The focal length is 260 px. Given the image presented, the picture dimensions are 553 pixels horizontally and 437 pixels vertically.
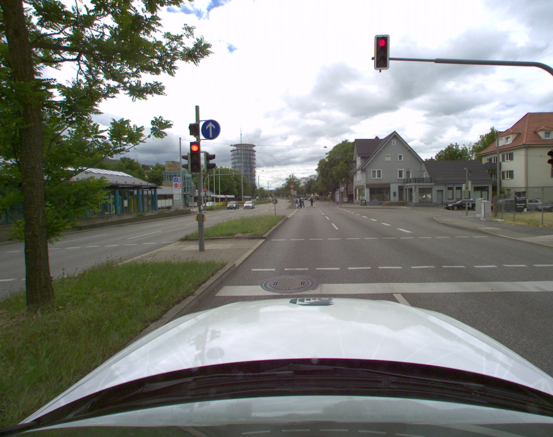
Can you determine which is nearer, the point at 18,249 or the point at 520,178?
the point at 18,249

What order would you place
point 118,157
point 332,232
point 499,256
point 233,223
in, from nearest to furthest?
point 118,157 < point 499,256 < point 332,232 < point 233,223

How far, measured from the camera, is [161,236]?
497 inches

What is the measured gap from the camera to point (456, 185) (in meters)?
36.2

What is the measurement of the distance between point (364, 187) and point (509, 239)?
35.4 metres

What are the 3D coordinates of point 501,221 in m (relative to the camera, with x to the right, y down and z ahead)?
(11.82, 0.20, 12.61)

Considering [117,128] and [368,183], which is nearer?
[117,128]

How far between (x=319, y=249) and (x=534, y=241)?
7198mm

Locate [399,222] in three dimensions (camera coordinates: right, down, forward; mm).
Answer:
(7606, 252, 15527)

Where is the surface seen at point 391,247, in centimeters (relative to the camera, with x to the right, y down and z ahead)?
(351, 88, 772)

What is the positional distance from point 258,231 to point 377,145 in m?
41.5

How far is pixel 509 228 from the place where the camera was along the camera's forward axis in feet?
33.0

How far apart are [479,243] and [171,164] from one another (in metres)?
70.8

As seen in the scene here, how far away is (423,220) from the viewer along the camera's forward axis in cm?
1624

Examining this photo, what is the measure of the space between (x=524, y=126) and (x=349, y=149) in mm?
30968

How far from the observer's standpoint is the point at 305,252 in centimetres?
768

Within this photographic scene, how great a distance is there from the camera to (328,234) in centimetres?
1086

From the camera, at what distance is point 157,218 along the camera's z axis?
27.8 metres

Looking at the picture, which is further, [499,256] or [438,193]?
[438,193]

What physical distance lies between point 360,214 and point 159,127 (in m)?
20.8

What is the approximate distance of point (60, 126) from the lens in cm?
372

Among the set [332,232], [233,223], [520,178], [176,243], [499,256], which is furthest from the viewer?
[520,178]

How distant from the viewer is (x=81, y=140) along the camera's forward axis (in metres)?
4.05
